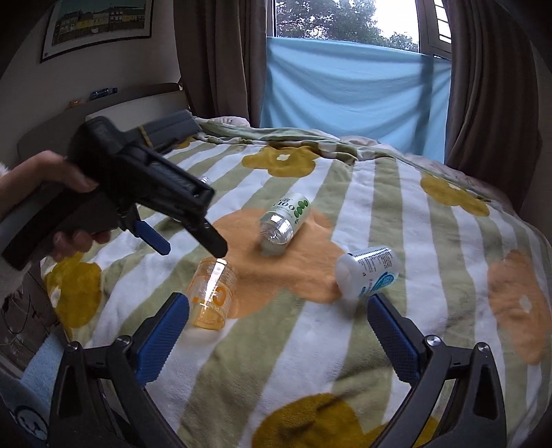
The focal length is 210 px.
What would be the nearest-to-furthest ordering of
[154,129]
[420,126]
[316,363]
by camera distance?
[154,129] < [316,363] < [420,126]

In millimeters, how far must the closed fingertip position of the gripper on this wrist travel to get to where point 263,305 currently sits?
151

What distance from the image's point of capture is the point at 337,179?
1.820 feet

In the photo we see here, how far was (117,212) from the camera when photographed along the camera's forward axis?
0.140 metres

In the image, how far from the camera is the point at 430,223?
0.378 metres

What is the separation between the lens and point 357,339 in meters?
0.216

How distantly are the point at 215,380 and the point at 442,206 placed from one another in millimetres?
574

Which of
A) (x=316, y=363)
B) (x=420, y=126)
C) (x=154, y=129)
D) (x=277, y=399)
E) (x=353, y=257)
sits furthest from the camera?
(x=420, y=126)

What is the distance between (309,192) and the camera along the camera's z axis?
0.513m

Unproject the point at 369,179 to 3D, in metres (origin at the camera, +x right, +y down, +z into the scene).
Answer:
(0.260, -0.158, 0.536)

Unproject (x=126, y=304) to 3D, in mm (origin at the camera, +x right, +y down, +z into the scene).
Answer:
(-226, 104, 250)

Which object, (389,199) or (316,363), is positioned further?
(389,199)

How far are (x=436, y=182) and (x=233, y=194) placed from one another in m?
0.578

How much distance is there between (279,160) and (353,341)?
58.6 cm

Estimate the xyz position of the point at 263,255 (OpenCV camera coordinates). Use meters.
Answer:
(-0.021, 0.032, 0.349)

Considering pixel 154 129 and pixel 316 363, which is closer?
pixel 154 129

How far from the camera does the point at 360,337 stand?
0.218 metres

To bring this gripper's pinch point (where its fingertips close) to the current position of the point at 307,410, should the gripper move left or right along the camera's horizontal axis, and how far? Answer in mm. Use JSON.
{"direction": "right", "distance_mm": 31}

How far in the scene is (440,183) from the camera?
0.469 m

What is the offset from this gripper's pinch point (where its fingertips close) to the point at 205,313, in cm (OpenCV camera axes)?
(-8.0, 5.0, 8.9)

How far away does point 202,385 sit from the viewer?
17.9 cm

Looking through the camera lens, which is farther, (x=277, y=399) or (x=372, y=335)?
(x=372, y=335)

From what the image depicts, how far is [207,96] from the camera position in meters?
1.043

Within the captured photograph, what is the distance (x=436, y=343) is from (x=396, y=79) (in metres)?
1.234

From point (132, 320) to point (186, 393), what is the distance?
0.130m

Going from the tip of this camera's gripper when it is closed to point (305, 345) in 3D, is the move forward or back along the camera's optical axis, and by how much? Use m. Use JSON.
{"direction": "forward", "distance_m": 0.088}

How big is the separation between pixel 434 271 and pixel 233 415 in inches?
14.56
